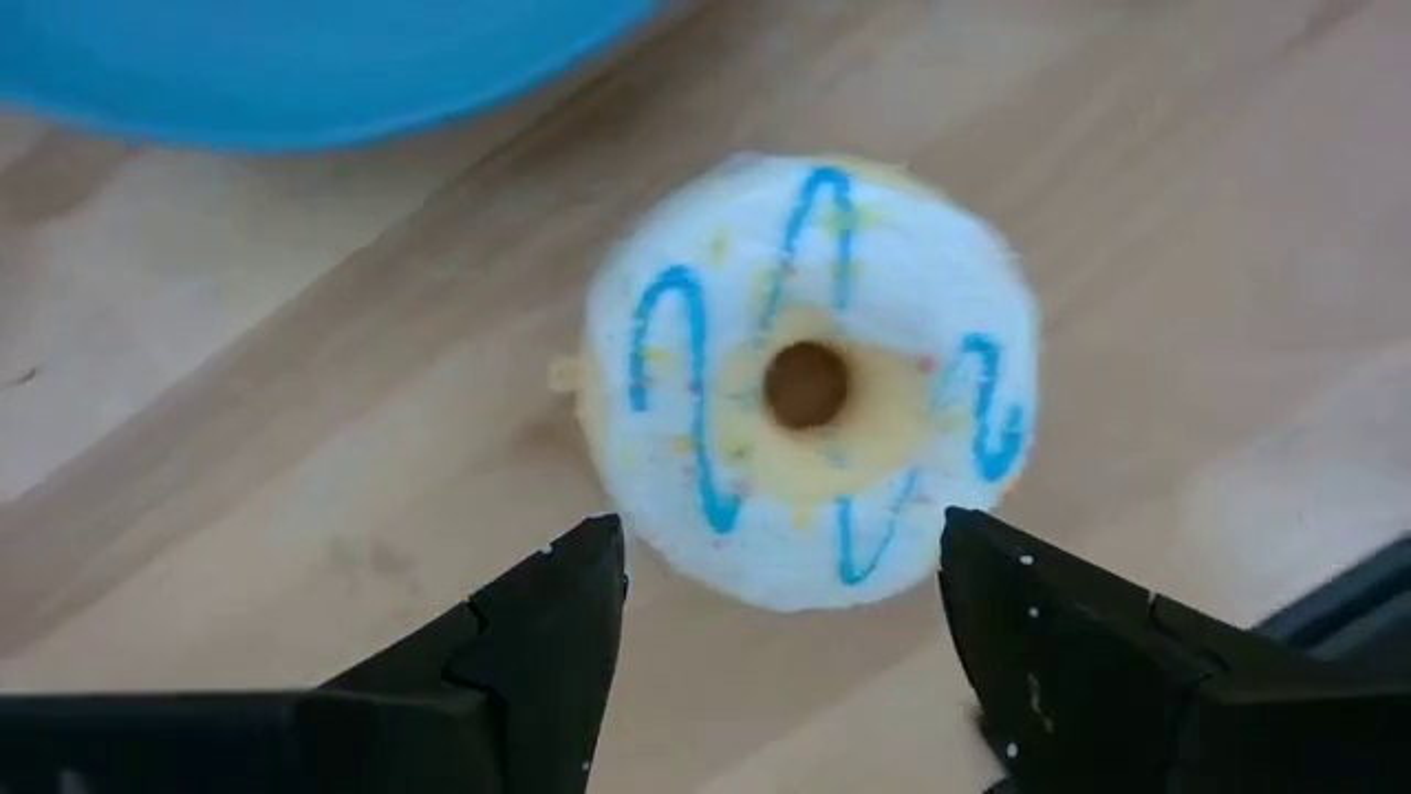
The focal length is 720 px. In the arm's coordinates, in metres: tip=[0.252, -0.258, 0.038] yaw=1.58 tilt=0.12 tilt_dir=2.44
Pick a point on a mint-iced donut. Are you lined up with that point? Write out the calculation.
Mint-iced donut: at (810, 360)
Spot straight below the gripper: (762, 492)
Error right in the image ≈ 0.010 m
Error up in the image ≈ 0.021 m
Image right, in the arm's axes = (cos(yaw), sin(yaw)) = (cos(1.58), sin(1.58)) = (-0.009, 1.000)
Image up, in the arm's axes = (-sin(yaw), cos(yaw)) = (-1.000, -0.009)
Move = error right × image right + error up × image up = 0.010 × (-0.009, 1.000) + 0.021 × (-1.000, -0.009) = (-0.021, 0.010) m
Goal = tip + move = (0.252, -0.258) + (-0.021, 0.010) = (0.231, -0.248) m
Length of the move = √((-0.021)² + 0.010²) = 0.023 m
Lined up (within 0.02 m)? 0.023 ≥ 0.02, so no
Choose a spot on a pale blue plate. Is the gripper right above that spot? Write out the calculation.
Pale blue plate: at (267, 76)
Spot straight below the gripper: (762, 492)
Error right in the image ≈ -0.084 m
Error up in the image ≈ 0.071 m
Image right, in the arm's axes = (cos(yaw), sin(yaw)) = (cos(1.58), sin(1.58)) = (-0.009, 1.000)
Image up, in the arm's axes = (-sin(yaw), cos(yaw)) = (-1.000, -0.009)
Move = error right × image right + error up × image up = -0.084 × (-0.009, 1.000) + 0.071 × (-1.000, -0.009) = (-0.070, -0.085) m
Goal = tip + move = (0.252, -0.258) + (-0.070, -0.085) = (0.182, -0.343) m
Length of the move = √((-0.070)² + (-0.085)²) = 0.110 m
Lined up (within 0.02 m)? 0.110 ≥ 0.02, so no
